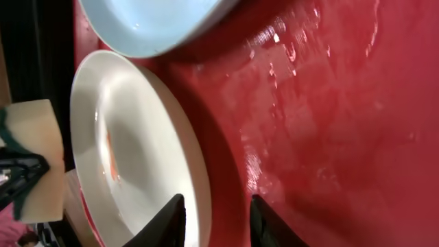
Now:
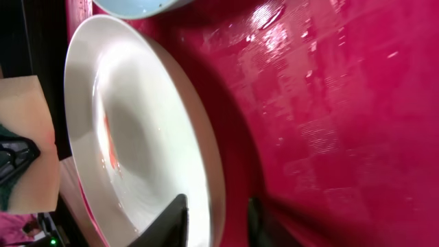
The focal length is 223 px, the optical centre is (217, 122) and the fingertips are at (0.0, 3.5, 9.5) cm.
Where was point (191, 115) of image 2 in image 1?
[180, 134]
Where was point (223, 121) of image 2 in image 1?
[209, 141]
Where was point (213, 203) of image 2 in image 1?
[200, 209]
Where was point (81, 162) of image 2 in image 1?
[83, 173]
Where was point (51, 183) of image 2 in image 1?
[58, 194]
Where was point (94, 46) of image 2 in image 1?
[98, 74]
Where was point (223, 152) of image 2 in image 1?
[209, 169]
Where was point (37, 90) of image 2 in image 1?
[50, 114]
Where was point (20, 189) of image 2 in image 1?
[31, 200]
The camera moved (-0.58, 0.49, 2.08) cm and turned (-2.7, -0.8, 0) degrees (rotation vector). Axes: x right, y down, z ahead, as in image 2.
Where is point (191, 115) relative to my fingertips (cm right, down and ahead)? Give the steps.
In image 1: (180, 134)
Lens distortion: small
Without the rotation = (180, 134) rotated by (2.7, 0.8, 0) degrees = (183, 123)
Disparity in x = 183 - 191 = -8 px, too small to triangulate
Estimated depth ~ 9.3 cm
Right of the camera = (x - centre x) * depth / focal length = (191 - 217) * 9.3 / 223 = -1.1 cm
Down from the camera = (y - centre y) * depth / focal length = (115 - 122) * 9.3 / 223 = -0.3 cm
From the fingertips = (right, down, depth) - fingertips = (-1.1, -0.3, 9.3) - (0.0, 3.5, 9.5) = (-1.1, -3.8, -0.2) cm
Between the fingers? no
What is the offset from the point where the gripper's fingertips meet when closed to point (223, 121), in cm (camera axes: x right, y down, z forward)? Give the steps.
In image 1: (209, 141)
Lens distortion: small
Without the rotation = (209, 141) rotated by (2.7, 0.8, 0) degrees = (212, 130)
Disparity in x = 212 - 223 = -11 px
Pixels from centre = 212 - 217 = -5 px
Depth = (focal length * move right - pixels from centre * move ahead) / disparity = (223 * (-0.58) - (-5) * 2.08) / (-11) = (-129.34 - (-10.4)) / (-11) = -118.94 / (-11) = 10.8 cm
Right of the camera = (x - centre x) * depth / focal length = (223 - 217) * 10.8 / 223 = 0.3 cm
Down from the camera = (y - centre y) * depth / focal length = (121 - 122) * 10.8 / 223 = 0.0 cm
From the fingertips = (right, down, depth) - fingertips = (0.3, 0.0, 10.8) - (0.0, 3.5, 9.5) = (0.3, -3.5, 1.3) cm
Between the fingers? no
